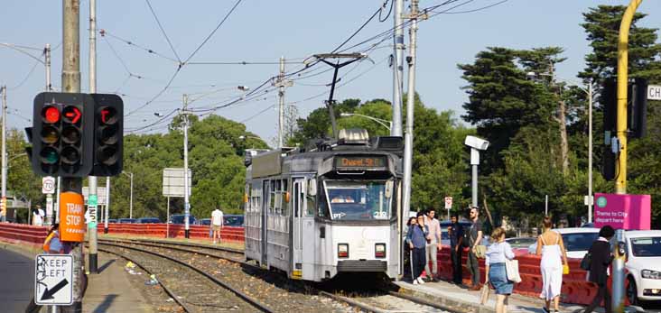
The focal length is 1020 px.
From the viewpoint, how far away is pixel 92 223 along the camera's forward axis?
29984 millimetres

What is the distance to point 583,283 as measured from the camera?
1870cm

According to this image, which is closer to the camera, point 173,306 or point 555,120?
point 173,306

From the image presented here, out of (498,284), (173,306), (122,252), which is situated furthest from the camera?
(122,252)

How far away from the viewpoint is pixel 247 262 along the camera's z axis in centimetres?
3409

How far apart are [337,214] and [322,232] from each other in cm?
50

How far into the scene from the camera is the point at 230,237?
53281 millimetres

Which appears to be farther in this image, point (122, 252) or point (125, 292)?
point (122, 252)

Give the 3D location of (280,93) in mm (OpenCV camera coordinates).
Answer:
(-2524, -3184, 51625)

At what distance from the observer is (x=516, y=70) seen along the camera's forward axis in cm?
7612

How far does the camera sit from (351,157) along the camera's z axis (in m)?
22.0

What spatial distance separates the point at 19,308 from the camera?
20016 mm

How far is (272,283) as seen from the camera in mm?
26594

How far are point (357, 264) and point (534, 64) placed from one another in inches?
2277

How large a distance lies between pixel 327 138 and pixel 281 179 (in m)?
1.47

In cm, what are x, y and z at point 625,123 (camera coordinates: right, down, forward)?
(421, -48, 1462)

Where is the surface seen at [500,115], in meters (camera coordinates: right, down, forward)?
(12.81, -3.13, 77.12)

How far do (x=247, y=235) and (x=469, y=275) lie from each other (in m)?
7.73

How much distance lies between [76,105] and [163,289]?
15041 millimetres

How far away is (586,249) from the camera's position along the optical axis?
20938 mm

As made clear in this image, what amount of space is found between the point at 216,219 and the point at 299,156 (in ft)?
92.2

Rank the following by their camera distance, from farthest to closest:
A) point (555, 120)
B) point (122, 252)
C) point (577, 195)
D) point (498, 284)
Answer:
point (555, 120) > point (577, 195) > point (122, 252) > point (498, 284)

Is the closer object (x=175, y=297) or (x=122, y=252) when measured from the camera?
(x=175, y=297)
